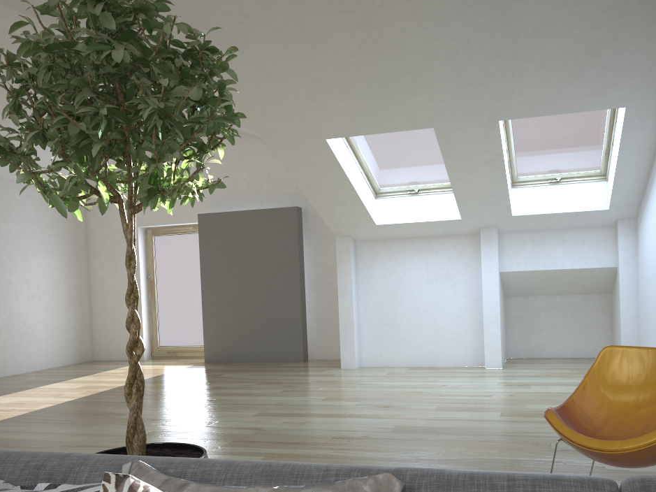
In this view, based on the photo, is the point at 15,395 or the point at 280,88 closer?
the point at 280,88

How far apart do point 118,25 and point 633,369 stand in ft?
8.66

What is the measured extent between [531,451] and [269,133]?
3.82m

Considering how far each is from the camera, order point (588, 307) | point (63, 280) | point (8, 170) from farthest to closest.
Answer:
point (63, 280) → point (8, 170) → point (588, 307)

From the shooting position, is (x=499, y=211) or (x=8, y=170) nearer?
(x=499, y=211)

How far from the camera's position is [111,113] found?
1675 millimetres

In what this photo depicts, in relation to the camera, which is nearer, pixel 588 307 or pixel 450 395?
pixel 450 395

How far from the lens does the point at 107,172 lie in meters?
2.02

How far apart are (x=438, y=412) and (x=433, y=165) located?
3.09 m

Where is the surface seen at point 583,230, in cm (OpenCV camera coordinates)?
(303, -18, 719)

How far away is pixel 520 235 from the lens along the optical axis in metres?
7.44

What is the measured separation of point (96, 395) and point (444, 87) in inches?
188

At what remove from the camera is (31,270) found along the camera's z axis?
949cm

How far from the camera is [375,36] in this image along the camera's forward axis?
4783mm

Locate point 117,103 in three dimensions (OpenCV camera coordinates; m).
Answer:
(-0.58, -0.39, 1.81)

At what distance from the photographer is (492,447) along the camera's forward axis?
3.81m

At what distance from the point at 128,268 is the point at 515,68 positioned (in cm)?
388

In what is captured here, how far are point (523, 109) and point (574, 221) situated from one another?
228cm

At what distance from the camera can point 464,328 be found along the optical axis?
7608 mm

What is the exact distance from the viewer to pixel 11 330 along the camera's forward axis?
9.05m

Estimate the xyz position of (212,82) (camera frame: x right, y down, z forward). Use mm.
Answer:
(-358, -508, 2034)

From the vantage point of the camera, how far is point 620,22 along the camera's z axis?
4.38 meters

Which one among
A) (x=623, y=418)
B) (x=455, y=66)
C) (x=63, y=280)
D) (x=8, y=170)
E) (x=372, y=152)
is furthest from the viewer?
(x=63, y=280)
